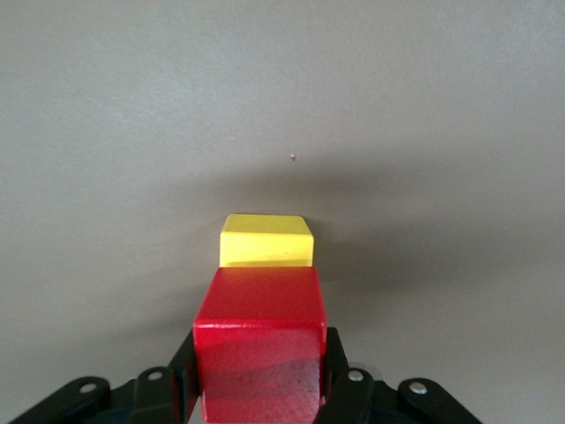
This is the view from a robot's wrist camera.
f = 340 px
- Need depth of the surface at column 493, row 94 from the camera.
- about 223 millimeters
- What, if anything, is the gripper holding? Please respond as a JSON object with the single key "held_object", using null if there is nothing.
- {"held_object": "red block"}
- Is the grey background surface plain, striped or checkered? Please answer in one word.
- Plain
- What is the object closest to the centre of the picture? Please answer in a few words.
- A yellow block
